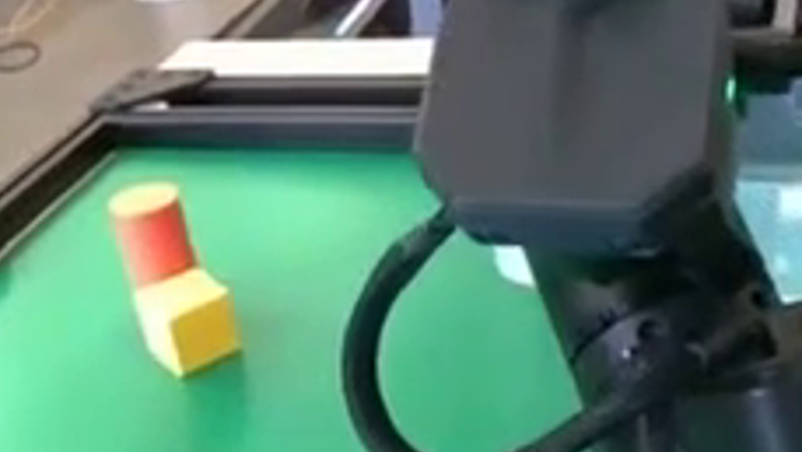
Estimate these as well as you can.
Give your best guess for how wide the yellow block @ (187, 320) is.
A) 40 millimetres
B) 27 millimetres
A)
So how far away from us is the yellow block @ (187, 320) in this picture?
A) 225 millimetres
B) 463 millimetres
B)
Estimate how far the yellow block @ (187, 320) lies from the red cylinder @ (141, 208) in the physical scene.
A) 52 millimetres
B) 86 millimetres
A)
